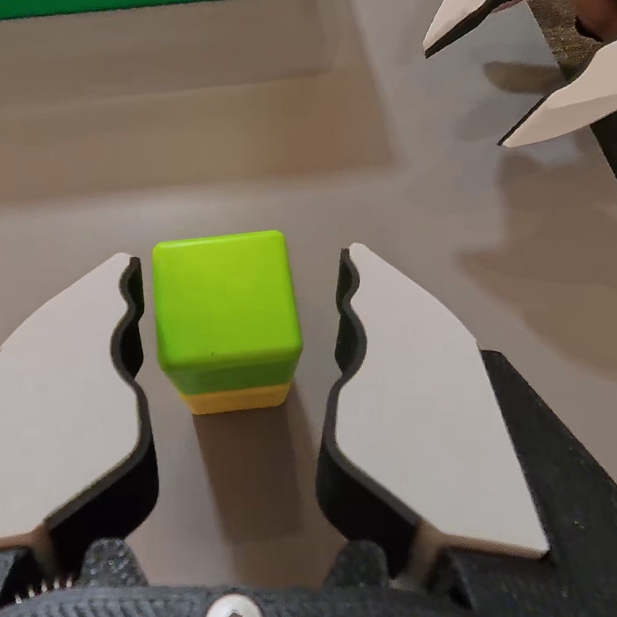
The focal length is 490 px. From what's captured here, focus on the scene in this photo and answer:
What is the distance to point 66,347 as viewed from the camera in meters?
0.09

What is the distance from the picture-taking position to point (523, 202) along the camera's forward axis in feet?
0.88

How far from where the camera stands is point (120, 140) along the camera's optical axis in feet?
0.83

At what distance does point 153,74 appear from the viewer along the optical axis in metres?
0.27

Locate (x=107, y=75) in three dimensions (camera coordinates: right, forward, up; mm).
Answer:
(-120, 268, 138)

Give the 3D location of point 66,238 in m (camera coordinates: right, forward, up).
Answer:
(-0.124, 0.230, 0.036)

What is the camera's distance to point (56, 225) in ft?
0.76

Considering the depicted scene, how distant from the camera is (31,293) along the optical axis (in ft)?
0.72

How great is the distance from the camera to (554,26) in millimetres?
1337

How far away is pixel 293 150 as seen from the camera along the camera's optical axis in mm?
264

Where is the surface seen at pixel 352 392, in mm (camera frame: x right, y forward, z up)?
(6, 85, -14)

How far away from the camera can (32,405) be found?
75 mm
